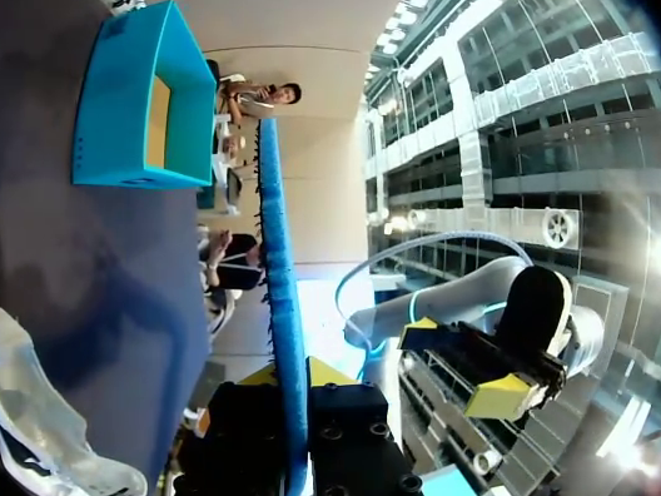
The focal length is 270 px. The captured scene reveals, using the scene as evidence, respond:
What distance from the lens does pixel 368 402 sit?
0.070m

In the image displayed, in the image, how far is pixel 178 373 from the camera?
0.618m

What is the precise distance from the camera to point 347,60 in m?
1.939

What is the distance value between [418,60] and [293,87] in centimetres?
401.2

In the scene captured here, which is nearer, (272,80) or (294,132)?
(272,80)

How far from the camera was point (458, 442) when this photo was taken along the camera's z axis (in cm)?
393.1

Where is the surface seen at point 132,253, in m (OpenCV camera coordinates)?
(-0.404, 0.009, 0.432)

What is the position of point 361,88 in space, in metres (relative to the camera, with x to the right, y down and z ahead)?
(0.334, -1.544, 2.231)

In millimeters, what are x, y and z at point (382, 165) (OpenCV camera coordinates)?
(1278, -1969, 6113)

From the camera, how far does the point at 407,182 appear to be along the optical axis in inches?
231.99

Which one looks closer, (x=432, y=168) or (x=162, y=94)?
(x=162, y=94)

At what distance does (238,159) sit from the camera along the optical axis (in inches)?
68.45

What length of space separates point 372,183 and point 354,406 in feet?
21.564

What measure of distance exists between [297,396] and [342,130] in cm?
274.7

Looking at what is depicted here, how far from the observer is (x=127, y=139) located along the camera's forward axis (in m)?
0.245

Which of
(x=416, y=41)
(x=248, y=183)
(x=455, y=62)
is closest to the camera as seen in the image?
(x=248, y=183)

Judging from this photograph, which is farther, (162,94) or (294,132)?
(294,132)

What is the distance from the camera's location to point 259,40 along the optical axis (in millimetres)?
1622

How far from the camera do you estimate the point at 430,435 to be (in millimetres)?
4739

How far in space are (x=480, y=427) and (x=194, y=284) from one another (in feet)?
18.035

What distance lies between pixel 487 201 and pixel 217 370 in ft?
13.815

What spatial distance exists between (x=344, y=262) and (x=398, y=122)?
4562 mm

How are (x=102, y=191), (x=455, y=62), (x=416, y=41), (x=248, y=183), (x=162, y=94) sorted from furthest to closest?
(x=416, y=41)
(x=455, y=62)
(x=248, y=183)
(x=162, y=94)
(x=102, y=191)
